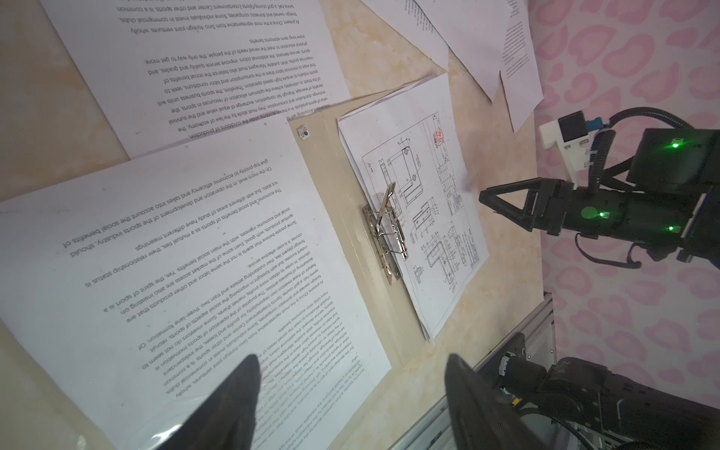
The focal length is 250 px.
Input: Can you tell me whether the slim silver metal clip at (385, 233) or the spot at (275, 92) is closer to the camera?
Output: The spot at (275, 92).
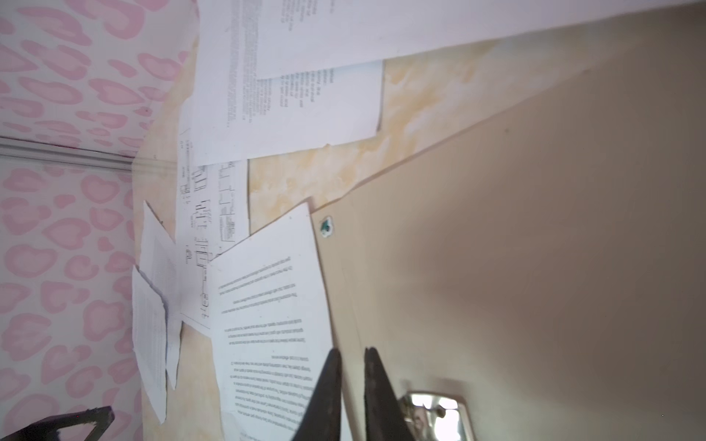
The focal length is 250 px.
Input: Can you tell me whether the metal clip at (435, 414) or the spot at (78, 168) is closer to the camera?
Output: The metal clip at (435, 414).
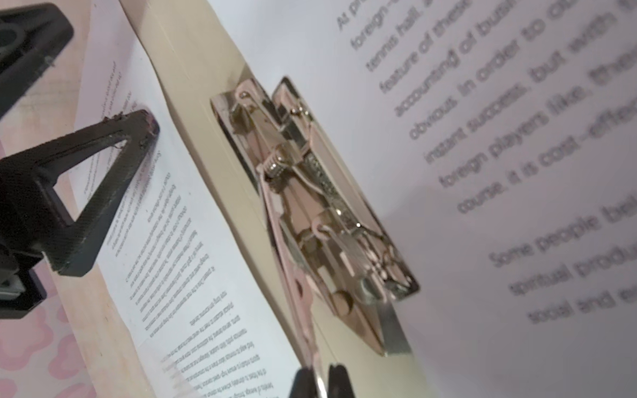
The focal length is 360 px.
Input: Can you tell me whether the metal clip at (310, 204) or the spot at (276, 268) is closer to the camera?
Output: The metal clip at (310, 204).
